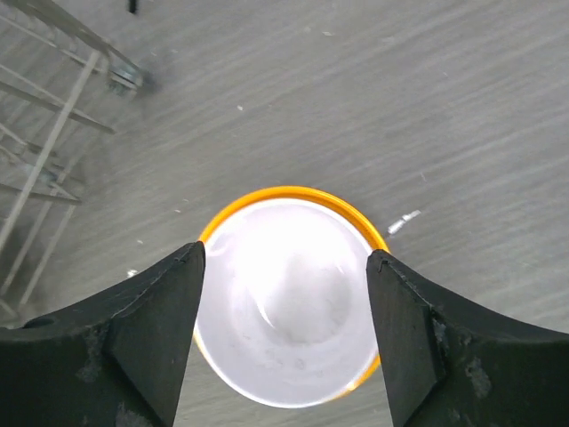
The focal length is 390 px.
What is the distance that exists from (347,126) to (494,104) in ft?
0.352

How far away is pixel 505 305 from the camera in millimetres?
257

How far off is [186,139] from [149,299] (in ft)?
0.875

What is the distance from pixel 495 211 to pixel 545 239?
3.6 centimetres

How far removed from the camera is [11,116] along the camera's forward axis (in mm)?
399

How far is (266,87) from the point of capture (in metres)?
0.326

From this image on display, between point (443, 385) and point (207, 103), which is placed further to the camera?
point (207, 103)

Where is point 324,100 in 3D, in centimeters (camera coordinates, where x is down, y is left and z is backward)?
(-9.1, -3.2, -31.0)

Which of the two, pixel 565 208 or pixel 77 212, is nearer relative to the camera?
pixel 565 208

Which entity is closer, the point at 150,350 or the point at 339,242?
the point at 150,350

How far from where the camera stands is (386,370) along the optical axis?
4.70 inches

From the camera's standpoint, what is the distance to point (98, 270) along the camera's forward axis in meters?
0.350

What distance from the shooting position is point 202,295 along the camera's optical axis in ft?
0.709

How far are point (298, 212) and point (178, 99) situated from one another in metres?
0.202

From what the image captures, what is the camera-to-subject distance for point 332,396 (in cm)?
19.0

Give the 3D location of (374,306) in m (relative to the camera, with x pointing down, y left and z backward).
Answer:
(0.033, -0.032, -0.137)

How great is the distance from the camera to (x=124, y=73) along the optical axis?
12.81 inches
